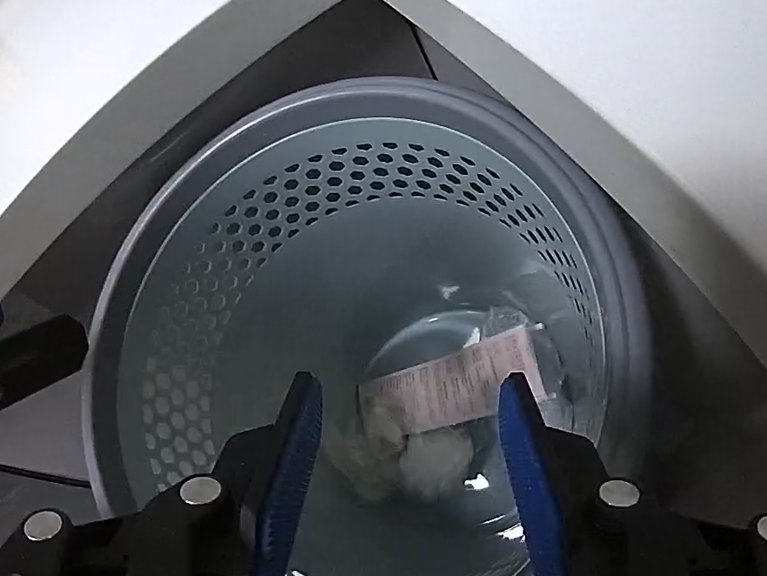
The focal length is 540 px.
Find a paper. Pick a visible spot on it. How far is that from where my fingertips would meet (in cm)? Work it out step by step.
Where the fingertips would meet: pixel (413, 414), depth ≈ 12.9 cm
Paper: pixel (447, 391), depth ≈ 39.9 cm
Forward = object depth - fingertip depth = 39.9 - 12.9 = 27.0 cm
Right of the fingertips ≈ 2.8 cm
Down from the fingertips ≈ 5.8 cm
Total distance = √(forward² + right² + down²) = √(27.0² + 2.8² + 5.8²) = 27.8 cm
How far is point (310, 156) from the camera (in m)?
0.277
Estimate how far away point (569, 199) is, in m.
0.183
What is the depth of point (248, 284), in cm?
32.7
